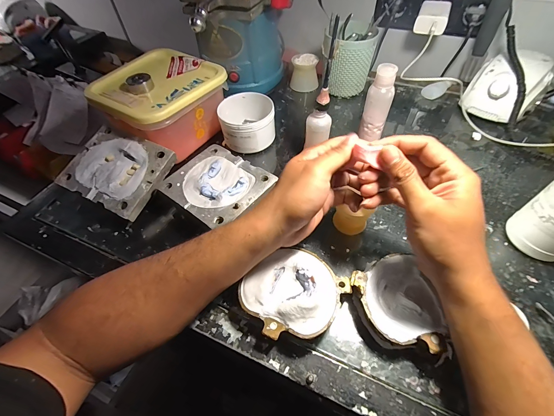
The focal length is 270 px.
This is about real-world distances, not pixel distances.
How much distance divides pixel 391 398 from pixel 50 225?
0.484 meters

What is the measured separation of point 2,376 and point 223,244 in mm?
187

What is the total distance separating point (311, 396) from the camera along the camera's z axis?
49.5 centimetres

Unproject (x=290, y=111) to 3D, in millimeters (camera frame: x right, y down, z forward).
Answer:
(27, -199, 555)

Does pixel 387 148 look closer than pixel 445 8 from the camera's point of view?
Yes

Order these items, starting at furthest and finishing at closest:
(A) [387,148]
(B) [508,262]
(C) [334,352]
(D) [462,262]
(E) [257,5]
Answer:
(E) [257,5], (B) [508,262], (C) [334,352], (A) [387,148], (D) [462,262]

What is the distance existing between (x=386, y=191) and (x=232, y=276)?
0.177 metres

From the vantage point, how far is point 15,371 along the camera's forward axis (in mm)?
206

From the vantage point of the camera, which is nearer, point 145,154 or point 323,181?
point 323,181

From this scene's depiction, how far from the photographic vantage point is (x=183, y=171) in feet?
1.254

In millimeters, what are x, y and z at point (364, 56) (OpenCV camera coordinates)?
(160, -277, 491)

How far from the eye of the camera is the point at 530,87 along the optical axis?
44.3cm

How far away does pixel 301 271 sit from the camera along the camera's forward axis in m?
0.292

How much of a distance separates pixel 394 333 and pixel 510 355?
8.6cm

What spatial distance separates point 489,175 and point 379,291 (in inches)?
11.35

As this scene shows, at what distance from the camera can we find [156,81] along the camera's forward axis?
42.1cm

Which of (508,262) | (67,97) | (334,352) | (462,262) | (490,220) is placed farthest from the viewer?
(67,97)

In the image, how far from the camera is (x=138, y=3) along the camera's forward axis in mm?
823

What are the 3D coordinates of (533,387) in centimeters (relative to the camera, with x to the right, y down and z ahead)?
(17.5, 12.2, 18.3)

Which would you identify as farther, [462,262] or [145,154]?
[145,154]

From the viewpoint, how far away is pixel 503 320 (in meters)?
0.199

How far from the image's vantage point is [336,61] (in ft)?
1.622

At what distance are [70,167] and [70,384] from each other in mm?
282
